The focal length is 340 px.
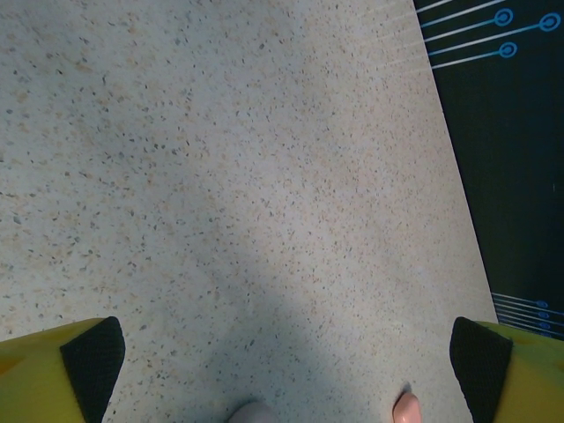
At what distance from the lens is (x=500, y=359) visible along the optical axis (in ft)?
0.239

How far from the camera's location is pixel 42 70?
6.73 inches

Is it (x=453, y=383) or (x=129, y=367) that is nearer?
(x=129, y=367)

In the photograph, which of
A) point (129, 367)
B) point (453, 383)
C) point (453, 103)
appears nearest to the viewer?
point (129, 367)

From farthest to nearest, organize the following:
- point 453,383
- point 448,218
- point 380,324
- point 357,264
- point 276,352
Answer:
point 453,383 > point 448,218 > point 380,324 > point 357,264 > point 276,352

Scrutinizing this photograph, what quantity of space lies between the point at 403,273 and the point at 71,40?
0.412 meters

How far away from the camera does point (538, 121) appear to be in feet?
1.391

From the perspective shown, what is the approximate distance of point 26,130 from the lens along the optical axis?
0.553ft

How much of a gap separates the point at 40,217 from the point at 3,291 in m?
0.039

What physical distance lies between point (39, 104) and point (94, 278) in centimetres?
9.6

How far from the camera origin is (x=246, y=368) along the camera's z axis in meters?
0.277

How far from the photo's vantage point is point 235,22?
24.4 cm

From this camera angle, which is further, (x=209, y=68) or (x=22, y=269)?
(x=209, y=68)

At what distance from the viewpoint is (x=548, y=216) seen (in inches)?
20.03

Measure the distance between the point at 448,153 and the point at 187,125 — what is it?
16.58 inches

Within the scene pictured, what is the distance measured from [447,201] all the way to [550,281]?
0.273 metres

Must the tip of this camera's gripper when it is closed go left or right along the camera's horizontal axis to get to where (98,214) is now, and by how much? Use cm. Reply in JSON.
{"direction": "left", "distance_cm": 10.6}

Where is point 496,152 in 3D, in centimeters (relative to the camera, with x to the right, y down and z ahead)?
(30.6, -8.3, 48.5)

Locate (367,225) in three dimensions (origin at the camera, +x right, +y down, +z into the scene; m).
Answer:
(0.094, 0.016, 0.377)

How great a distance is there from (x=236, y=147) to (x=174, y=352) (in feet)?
0.492

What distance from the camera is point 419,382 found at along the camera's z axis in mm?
505

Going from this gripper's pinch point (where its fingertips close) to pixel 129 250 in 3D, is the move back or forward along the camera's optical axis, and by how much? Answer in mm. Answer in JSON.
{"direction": "forward", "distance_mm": 114}

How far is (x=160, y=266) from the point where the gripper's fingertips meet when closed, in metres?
0.151

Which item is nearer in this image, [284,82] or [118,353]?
[118,353]

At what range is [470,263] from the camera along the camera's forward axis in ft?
1.992

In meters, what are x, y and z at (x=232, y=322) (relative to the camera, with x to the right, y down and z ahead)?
(-0.038, 0.086, 0.264)

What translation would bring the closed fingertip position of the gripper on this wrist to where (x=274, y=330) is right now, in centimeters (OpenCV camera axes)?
(-0.8, 6.8, 20.2)
